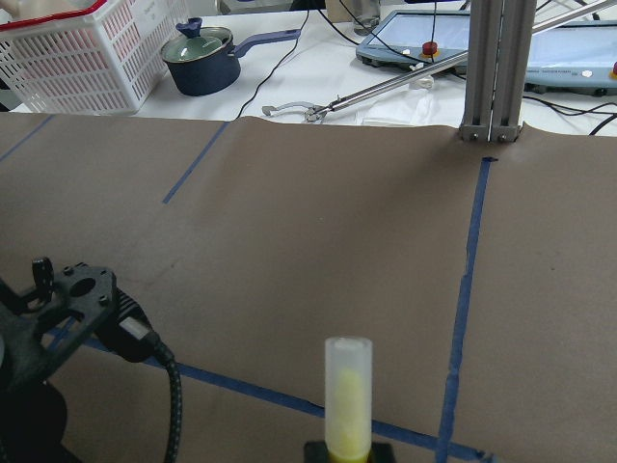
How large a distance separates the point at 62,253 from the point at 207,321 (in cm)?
25.6

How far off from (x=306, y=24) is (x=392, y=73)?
395 millimetres

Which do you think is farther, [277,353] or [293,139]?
[293,139]

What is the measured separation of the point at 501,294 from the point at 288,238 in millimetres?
232

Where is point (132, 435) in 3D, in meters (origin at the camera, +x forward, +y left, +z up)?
(0.389, 0.155, -0.180)

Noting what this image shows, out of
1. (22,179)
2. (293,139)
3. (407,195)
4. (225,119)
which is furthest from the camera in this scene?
(225,119)

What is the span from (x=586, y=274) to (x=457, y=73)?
1.880ft

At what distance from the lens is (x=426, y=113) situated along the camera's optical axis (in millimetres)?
798

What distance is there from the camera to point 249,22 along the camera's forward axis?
4.208 ft

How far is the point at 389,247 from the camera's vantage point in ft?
1.57

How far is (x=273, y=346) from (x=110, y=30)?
0.80 m

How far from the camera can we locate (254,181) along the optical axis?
1.972 ft

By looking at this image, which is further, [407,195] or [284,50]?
[284,50]

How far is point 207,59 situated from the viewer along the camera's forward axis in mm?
972

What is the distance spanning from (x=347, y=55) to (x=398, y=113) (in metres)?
0.30

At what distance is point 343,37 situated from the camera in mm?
1087

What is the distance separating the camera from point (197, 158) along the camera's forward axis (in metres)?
0.67

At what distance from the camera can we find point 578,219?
0.45m

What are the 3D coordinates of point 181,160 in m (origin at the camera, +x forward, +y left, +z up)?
(0.671, 0.192, 0.104)

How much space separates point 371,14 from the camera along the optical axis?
110.0 cm

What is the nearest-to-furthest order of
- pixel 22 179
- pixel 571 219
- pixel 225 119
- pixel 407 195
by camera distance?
pixel 571 219
pixel 407 195
pixel 22 179
pixel 225 119

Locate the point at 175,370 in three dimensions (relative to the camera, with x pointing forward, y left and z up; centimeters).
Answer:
(26.2, 7.9, -8.3)

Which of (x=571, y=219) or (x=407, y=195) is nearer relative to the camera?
(x=571, y=219)
